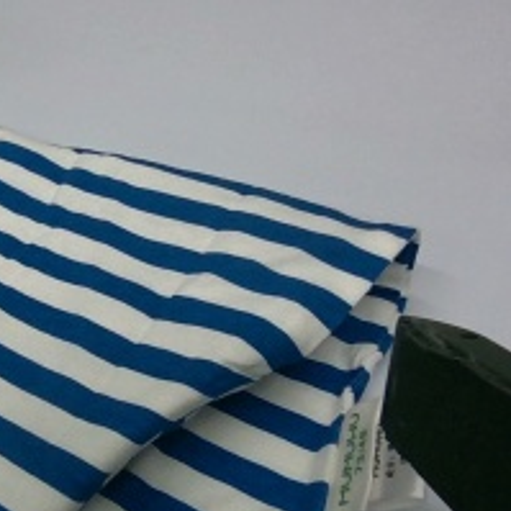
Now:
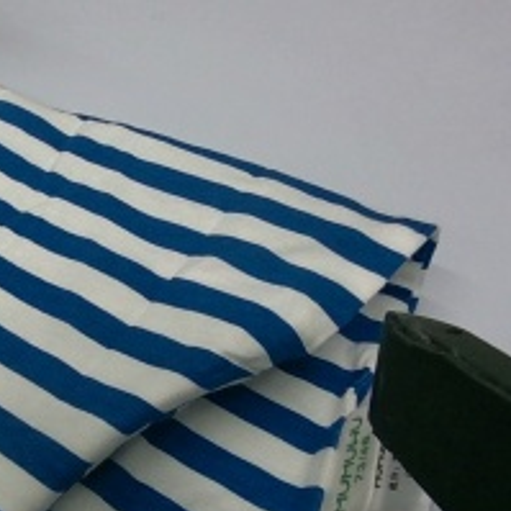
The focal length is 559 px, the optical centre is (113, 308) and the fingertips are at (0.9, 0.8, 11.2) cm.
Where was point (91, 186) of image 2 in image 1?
[90, 215]
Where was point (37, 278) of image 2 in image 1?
[45, 305]
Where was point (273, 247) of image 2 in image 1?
[263, 260]
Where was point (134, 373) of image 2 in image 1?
[143, 387]
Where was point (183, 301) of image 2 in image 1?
[183, 317]
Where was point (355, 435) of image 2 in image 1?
[353, 430]
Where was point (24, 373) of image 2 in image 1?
[40, 395]
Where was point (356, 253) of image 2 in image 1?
[342, 260]
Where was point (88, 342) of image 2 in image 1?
[98, 362]
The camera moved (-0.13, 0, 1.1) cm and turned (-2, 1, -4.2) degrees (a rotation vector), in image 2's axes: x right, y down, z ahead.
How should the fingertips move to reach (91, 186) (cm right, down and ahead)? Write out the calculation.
In image 1: (90, 215)
Lens distortion: small
Corrected for the turn = (90, 215) rotated by (2, -1, 4.2) degrees = (88, 193)
Parallax in y = 193 - 186 = 7 px, too small to triangulate
Depth ≈ 18.7 cm
Right of the camera = (x - centre x) * depth / focal length = (91 - 113) * 18.7 / 559 = -0.7 cm
Down from the camera = (y - centre y) * depth / focal length = (186 - 308) * 18.7 / 559 = -4.1 cm
From the fingertips = (right, down, depth) - fingertips = (-0.7, -4.1, 18.7) - (0.9, 0.8, 11.2) = (-1.6, -4.9, 7.5) cm
Between the fingers? no
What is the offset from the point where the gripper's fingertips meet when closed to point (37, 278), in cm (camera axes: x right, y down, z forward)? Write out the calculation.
In image 1: (45, 305)
Lens distortion: small
Corrected for the turn = (45, 305) rotated by (2, -1, 4.2) degrees = (36, 280)
Parallax in y = 280 - 278 = 2 px, too small to triangulate
Depth ≈ 17.2 cm
Right of the camera = (x - centre x) * depth / focal length = (37 - 113) * 17.2 / 559 = -2.3 cm
Down from the camera = (y - centre y) * depth / focal length = (278 - 308) * 17.2 / 559 = -0.9 cm
From the fingertips = (right, down, depth) - fingertips = (-2.3, -0.9, 17.2) - (0.9, 0.8, 11.2) = (-3.2, -1.7, 6.0) cm
Between the fingers? no
